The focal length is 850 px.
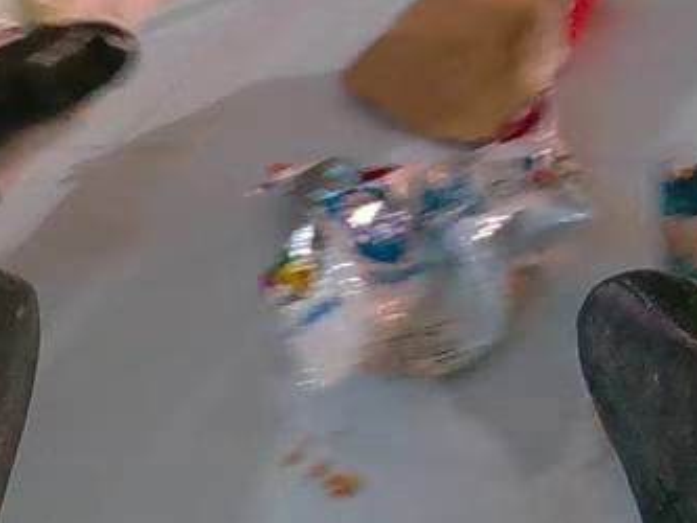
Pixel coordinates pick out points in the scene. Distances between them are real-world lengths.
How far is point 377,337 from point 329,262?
0.79 inches

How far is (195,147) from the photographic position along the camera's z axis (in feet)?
0.957

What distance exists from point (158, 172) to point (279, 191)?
0.172 ft

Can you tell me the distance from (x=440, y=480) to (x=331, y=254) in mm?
55

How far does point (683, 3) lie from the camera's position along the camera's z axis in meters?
0.294

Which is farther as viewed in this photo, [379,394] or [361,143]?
[361,143]

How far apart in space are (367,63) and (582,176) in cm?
9.1

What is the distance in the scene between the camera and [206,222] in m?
0.257

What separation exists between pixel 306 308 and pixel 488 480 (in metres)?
0.051

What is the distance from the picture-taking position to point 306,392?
7.84 inches

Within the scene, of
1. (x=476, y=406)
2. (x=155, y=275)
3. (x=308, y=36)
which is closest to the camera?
(x=476, y=406)

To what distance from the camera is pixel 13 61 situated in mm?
223

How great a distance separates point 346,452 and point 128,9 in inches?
6.78

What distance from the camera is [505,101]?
253 mm

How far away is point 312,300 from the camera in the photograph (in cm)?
18.8

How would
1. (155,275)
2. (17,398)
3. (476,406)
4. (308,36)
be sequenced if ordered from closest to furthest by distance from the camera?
(17,398)
(476,406)
(155,275)
(308,36)

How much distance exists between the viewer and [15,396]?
0.291ft

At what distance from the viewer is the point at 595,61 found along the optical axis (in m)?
0.281

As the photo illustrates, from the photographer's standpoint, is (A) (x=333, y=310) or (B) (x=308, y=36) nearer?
(A) (x=333, y=310)

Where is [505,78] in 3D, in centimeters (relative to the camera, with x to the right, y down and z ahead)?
(4.6, -5.5, 26.1)

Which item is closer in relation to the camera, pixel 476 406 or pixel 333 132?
pixel 476 406

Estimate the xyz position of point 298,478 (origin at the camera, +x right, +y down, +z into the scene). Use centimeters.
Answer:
(-1.1, 4.6, 18.3)

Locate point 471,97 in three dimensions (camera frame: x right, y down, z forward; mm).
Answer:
(35, -49, 258)
